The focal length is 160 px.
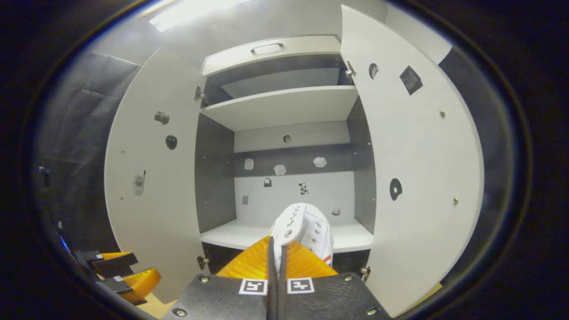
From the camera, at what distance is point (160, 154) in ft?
0.93

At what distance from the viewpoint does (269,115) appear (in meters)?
0.55

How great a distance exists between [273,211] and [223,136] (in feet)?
1.38

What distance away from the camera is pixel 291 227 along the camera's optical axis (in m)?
0.14

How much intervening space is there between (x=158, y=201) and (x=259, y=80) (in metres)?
0.58

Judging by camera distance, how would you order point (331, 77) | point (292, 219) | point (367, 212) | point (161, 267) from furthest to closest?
point (331, 77) → point (367, 212) → point (161, 267) → point (292, 219)

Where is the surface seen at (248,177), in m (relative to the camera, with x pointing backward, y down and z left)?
(-0.670, 0.085, 0.156)

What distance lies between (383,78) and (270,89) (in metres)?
0.52

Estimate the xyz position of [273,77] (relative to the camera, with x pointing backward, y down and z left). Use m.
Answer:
(-0.540, -0.366, 0.037)

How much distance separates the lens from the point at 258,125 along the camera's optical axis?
648mm

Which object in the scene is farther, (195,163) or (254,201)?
(254,201)

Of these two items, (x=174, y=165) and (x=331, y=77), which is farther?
(x=331, y=77)

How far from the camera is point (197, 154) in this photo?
0.44 m

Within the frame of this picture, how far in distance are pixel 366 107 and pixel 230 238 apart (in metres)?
0.53

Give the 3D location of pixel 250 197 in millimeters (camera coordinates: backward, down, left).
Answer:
(-659, 183, 150)

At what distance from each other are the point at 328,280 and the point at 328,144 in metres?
0.61

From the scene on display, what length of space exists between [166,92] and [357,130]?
0.58m

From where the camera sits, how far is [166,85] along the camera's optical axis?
0.932 feet

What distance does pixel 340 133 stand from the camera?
624 millimetres

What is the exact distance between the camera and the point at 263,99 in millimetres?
435

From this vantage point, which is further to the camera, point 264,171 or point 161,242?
point 264,171

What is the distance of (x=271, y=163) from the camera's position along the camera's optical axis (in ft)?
2.17

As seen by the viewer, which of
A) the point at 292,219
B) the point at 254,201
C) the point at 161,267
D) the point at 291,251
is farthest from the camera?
the point at 254,201
